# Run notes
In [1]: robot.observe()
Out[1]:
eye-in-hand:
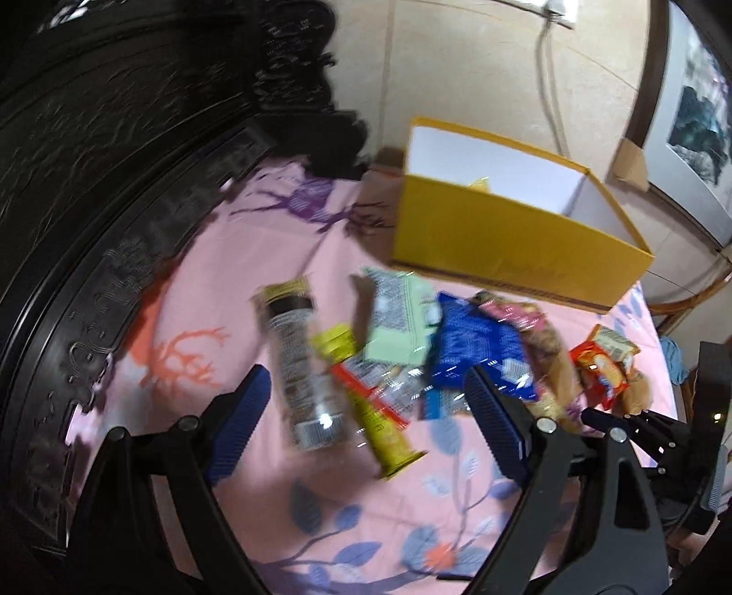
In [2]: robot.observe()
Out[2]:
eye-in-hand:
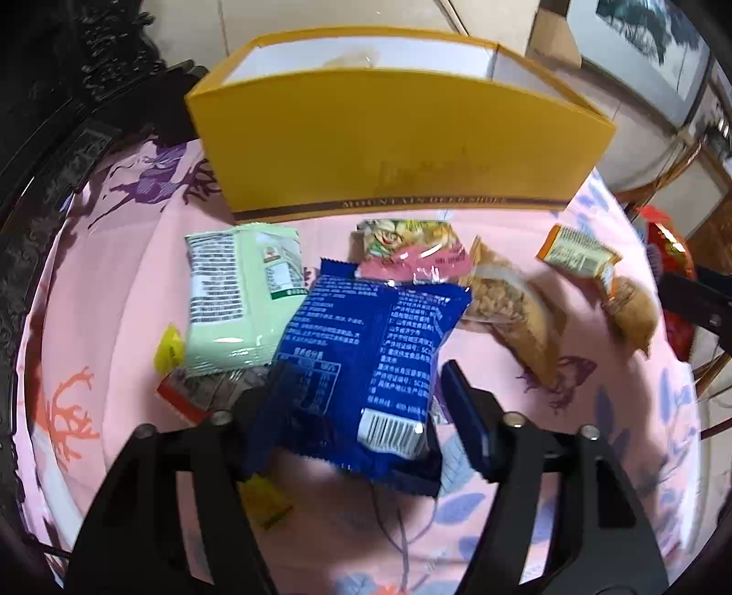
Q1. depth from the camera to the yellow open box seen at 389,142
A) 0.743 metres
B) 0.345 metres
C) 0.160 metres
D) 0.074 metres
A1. C

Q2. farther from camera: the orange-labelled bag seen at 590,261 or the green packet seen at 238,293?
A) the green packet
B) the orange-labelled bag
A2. B

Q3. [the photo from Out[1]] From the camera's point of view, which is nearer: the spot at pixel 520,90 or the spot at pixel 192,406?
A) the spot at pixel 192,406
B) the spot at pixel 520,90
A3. A

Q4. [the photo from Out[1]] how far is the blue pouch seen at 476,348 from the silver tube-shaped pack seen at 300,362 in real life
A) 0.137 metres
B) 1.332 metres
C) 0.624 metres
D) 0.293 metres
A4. A

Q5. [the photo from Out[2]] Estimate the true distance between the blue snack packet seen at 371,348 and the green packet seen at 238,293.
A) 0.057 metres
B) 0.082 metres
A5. B

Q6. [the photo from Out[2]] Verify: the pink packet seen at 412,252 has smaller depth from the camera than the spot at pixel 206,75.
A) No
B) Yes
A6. B

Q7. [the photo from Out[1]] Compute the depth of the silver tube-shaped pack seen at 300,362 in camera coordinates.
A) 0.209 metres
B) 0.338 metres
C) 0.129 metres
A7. A

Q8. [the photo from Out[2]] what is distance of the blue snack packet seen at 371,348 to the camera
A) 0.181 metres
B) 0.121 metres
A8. B

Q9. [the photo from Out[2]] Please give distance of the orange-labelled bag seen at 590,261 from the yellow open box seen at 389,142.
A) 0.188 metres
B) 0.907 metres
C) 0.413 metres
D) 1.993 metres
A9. A

